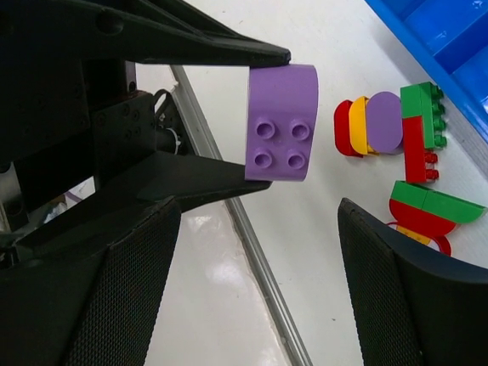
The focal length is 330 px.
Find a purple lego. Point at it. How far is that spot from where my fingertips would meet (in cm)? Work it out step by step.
Where the fingertips would meet: pixel (258, 204), depth: about 14.9 cm
Purple lego: pixel (282, 109), depth: about 15.0 cm
Ahead = object depth - fingertip depth = 15.0 - 14.9 = 0.1 cm
Right of the fingertips: about 1.1 cm
Down from the fingertips: about -4.3 cm
Total distance = sqrt(ahead^2 + right^2 + down^2) = sqrt(0.1^2 + 1.1^2 + (-4.3)^2) = 4.4 cm
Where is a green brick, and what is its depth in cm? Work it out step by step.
Position in the image: (409, 194)
Edges: (393, 188), (425, 199)
Size in the image = sqrt((425 - 393)^2 + (199 - 188)^2) = 34 px
Physical size: about 3.1 cm
Distance from the camera = focal length * physical size / size in the image = 330 * 3.1 / 34 = 30.1 cm
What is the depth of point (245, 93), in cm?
51.9
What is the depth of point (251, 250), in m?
0.495
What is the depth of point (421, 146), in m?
0.315
